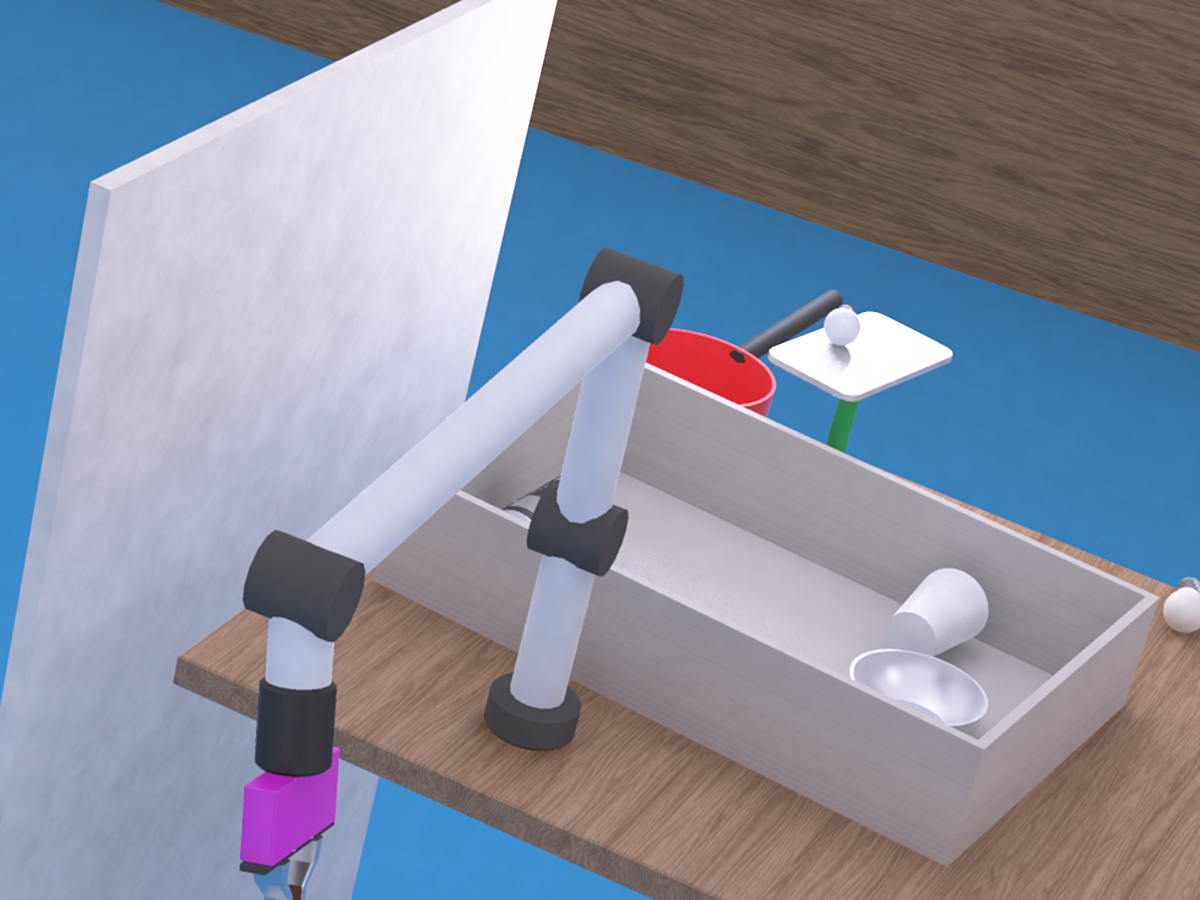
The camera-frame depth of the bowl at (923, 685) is 331 cm.
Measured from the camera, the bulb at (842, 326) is 357 cm away.
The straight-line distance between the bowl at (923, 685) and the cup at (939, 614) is 8 cm.
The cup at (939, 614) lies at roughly 335 cm from the camera.
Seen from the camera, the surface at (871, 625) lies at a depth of 343 cm.
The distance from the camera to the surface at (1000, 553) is 341 cm.
